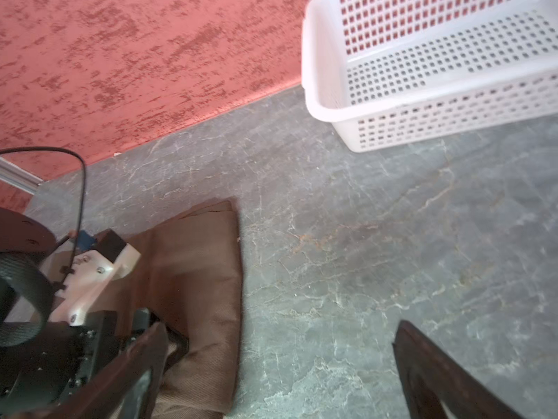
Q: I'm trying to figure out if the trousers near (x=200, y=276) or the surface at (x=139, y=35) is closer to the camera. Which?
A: the trousers near (x=200, y=276)
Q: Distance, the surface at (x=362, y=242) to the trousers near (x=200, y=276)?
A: about 0.22 m
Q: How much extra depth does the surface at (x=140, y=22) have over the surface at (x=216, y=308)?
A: about 0.08 m
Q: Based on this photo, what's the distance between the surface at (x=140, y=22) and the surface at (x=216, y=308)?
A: about 0.44 m
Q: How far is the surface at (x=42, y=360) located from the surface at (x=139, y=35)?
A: about 0.44 m
